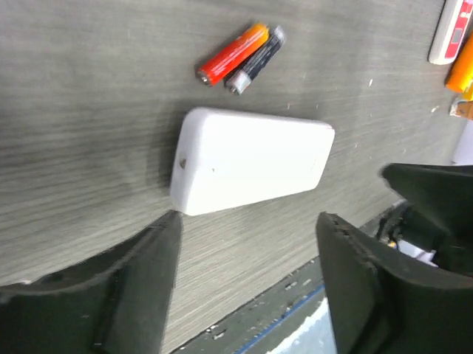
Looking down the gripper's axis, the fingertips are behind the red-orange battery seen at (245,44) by 3 inches.
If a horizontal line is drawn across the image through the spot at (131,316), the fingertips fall above it.
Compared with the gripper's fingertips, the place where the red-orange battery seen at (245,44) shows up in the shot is higher.
